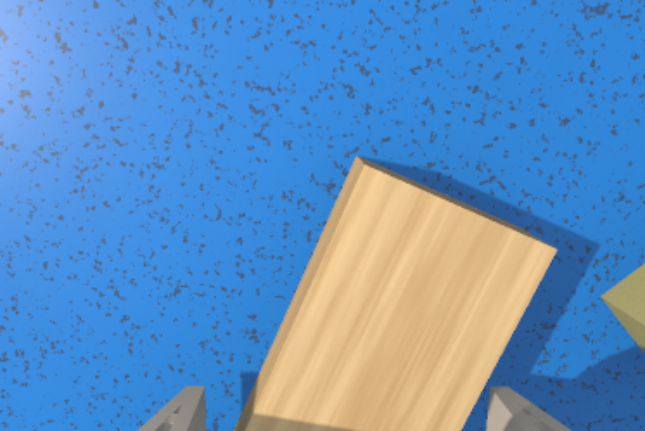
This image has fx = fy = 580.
Q: how much do we translate the arm in the plane perpendicular to the gripper's axis to target point 365,125
Options: 0 cm to the right, 6 cm up | 0 cm to the right, 6 cm down
A: 0 cm to the right, 6 cm up
Q: What about the block at 365,373, within 4 cm of the jaw tips?
Options: No | Yes
A: Yes
